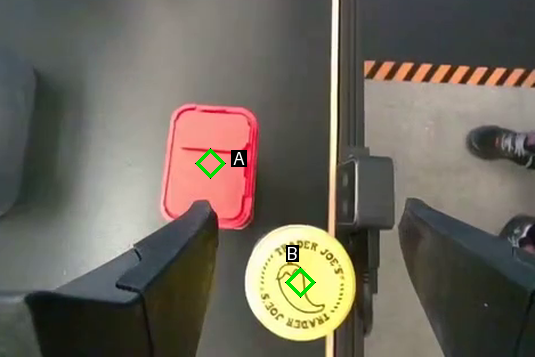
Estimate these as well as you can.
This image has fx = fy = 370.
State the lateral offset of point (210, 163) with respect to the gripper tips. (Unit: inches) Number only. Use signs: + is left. +1.7
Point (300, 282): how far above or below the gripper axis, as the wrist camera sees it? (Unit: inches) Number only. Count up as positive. -2.0
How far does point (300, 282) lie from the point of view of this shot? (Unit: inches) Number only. 6.2
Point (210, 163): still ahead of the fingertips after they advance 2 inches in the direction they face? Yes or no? yes
